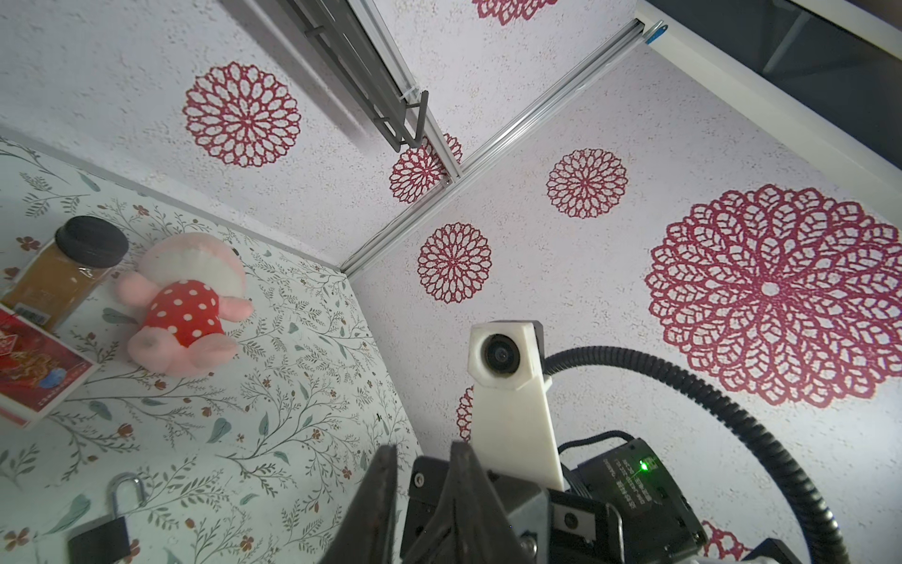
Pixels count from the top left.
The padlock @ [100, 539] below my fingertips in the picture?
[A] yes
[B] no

[A] yes

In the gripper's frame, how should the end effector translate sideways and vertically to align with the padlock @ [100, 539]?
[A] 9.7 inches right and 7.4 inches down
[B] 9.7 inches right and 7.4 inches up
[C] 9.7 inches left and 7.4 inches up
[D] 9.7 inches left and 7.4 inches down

[D] 9.7 inches left and 7.4 inches down

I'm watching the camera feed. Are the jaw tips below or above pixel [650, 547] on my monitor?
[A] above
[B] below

[A] above

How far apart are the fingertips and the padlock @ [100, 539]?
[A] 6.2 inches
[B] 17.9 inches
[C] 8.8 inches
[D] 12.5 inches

[D] 12.5 inches

